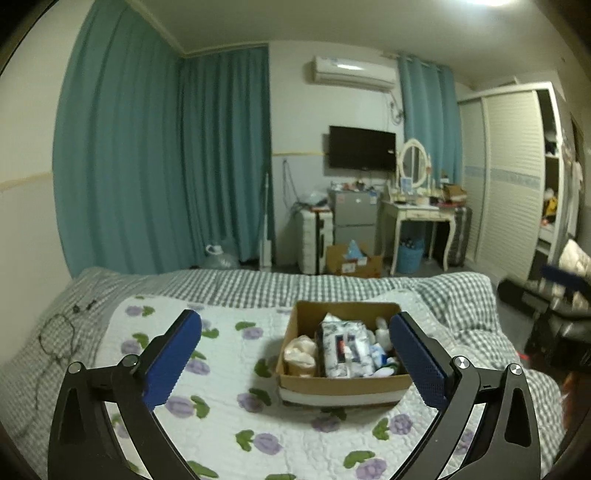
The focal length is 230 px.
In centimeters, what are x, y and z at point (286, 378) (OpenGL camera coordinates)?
(-1.0, -19.0, -29.5)

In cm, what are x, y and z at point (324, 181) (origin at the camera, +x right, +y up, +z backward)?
(30.8, 67.1, -218.0)

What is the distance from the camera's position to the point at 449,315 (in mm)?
424

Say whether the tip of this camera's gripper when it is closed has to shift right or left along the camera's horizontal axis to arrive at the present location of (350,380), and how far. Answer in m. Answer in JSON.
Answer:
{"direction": "right", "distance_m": 0.083}

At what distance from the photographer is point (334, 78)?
69.66 inches

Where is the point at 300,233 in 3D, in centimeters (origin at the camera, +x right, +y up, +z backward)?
(6.5, 13.2, -202.1)

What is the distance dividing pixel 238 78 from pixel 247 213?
1.485m

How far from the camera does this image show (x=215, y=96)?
1894 mm

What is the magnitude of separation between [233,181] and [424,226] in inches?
84.64

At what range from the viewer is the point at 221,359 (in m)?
0.390

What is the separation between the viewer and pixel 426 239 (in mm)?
2347

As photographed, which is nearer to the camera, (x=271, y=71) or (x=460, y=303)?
(x=460, y=303)

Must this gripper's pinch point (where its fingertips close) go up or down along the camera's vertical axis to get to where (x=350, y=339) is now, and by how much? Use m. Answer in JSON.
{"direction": "down", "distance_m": 0.114}

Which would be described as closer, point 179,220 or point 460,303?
point 460,303

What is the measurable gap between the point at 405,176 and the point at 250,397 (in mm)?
2441

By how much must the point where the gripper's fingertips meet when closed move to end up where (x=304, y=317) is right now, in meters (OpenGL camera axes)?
(0.024, -0.109, -0.333)

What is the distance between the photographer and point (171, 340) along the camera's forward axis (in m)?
0.076

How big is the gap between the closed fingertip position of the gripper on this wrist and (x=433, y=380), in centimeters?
8.7

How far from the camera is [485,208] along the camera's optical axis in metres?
1.801

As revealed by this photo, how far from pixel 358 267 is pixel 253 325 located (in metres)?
1.339

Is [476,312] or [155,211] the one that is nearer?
[476,312]

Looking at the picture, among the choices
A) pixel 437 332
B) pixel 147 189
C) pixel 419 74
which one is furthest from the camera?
pixel 419 74

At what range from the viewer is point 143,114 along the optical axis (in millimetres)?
1193

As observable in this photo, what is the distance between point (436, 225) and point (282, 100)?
84.67 inches

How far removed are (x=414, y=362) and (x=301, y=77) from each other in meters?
2.519

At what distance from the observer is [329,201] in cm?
194.3

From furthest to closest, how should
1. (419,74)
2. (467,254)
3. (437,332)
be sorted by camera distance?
1. (467,254)
2. (419,74)
3. (437,332)
